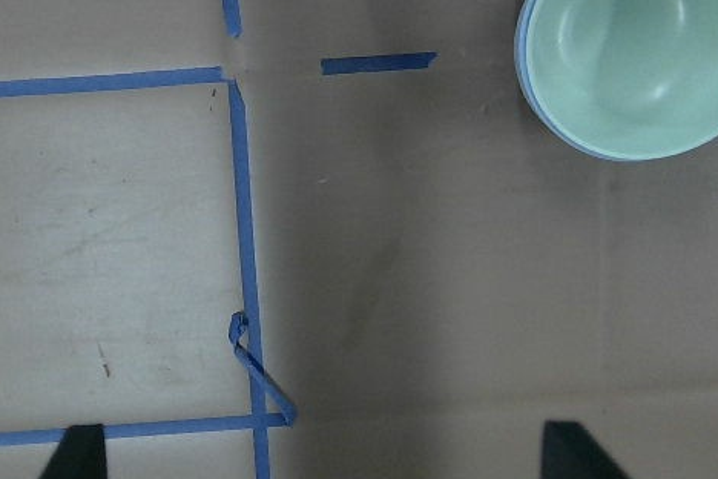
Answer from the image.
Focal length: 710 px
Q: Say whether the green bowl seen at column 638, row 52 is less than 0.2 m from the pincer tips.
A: No
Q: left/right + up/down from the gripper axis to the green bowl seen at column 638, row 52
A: 0.215 m right / 0.103 m up
